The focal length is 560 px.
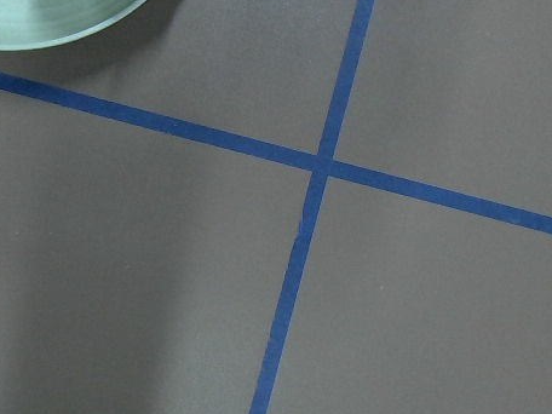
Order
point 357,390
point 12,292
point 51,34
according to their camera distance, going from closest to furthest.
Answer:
point 51,34 → point 12,292 → point 357,390

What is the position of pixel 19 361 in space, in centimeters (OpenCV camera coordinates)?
(-15.4, 9.3, 33.0)

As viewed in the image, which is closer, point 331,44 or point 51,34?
point 51,34

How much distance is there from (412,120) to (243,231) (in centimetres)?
12.5

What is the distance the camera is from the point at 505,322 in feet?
1.17

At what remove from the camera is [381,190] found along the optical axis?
34.9cm

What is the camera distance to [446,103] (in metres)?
0.35

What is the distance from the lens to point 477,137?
0.35 meters

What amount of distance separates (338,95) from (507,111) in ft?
0.35

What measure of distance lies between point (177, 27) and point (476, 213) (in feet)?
0.71

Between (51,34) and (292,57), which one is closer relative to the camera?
(51,34)

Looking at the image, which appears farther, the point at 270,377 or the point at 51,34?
the point at 270,377

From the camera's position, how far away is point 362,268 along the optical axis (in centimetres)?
34.9

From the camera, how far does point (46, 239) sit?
13.00 inches

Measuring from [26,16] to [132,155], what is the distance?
102 mm

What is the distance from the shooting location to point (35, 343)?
1.085 feet

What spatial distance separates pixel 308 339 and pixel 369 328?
0.04 m

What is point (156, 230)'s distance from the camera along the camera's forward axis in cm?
33.6

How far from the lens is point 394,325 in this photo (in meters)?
0.35

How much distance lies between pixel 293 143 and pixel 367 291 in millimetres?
102

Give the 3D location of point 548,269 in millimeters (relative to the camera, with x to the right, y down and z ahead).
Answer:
(170, 39, 360)

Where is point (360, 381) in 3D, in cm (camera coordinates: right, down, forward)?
(5.1, 10.8, 35.0)

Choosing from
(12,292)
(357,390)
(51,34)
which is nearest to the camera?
(51,34)
